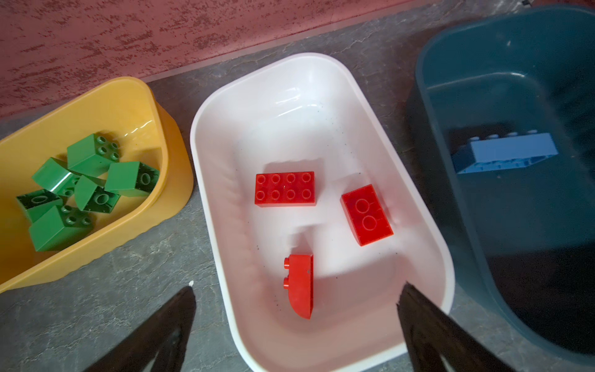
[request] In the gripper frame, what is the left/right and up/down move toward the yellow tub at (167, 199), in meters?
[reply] left by 0.126 m, then down by 0.024 m
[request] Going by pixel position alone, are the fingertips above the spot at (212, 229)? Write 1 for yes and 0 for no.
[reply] 0
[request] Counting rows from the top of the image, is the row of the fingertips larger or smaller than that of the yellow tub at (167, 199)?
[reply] larger
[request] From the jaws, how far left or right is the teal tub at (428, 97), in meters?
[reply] right by 0.114 m
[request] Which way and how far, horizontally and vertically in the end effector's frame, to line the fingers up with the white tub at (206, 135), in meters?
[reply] left by 0.086 m, then up by 0.031 m
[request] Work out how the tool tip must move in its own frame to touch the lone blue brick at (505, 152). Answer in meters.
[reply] right by 0.188 m, then up by 0.026 m, then forward by 0.110 m
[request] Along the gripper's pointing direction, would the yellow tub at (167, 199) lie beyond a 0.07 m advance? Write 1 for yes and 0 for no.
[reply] 1
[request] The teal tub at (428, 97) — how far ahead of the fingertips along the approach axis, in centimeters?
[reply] 12.2 cm
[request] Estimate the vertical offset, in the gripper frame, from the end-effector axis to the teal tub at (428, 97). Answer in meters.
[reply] up by 0.067 m
